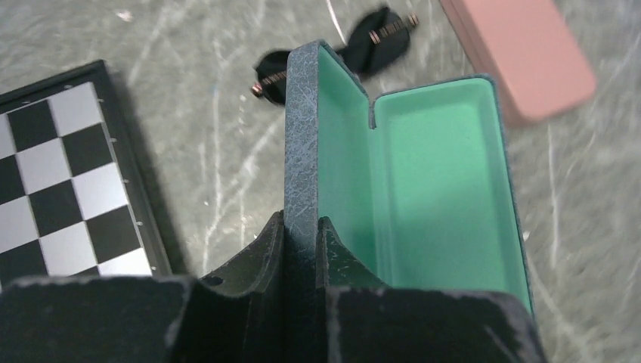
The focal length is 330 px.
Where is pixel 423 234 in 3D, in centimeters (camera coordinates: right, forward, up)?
(5.4, 16.9, -2.6)

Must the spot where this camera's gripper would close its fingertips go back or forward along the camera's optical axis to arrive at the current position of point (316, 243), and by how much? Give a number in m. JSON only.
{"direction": "back", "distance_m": 0.039}

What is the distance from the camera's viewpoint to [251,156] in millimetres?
276

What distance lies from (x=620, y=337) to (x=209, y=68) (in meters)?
0.403

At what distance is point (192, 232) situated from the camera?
0.267 m

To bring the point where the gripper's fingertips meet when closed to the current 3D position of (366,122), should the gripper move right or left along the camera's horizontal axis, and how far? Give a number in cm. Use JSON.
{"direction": "right", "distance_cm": 3.3}

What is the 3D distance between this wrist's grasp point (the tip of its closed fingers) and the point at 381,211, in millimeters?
49

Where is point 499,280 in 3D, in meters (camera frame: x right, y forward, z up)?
(0.086, 0.156, -0.046)

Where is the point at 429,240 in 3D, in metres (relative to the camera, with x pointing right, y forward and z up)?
(0.057, 0.168, -0.029)

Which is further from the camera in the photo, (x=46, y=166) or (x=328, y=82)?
(x=46, y=166)

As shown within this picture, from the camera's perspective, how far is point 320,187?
133 mm

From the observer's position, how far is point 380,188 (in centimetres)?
18.0

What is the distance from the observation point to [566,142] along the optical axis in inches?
10.93

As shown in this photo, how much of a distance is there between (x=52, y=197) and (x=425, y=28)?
340 mm

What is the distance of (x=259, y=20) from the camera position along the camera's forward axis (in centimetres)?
29.4

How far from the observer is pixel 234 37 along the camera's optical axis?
29.1 cm

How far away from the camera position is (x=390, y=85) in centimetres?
28.5

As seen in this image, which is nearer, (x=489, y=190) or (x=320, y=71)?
(x=320, y=71)

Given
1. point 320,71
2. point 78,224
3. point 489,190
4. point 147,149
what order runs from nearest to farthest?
point 320,71 < point 489,190 < point 78,224 < point 147,149

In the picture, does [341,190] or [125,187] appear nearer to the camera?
[341,190]

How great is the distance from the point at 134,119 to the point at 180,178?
0.068m

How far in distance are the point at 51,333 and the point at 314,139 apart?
0.335 feet

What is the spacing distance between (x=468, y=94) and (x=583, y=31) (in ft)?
0.722

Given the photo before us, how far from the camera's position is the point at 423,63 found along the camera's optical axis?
288 mm

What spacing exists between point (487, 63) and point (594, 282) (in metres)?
0.198

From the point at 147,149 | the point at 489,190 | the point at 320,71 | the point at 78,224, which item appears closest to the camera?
the point at 320,71

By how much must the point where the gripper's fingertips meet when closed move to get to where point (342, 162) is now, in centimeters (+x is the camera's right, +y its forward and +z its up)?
(1.7, 0.6, 2.8)
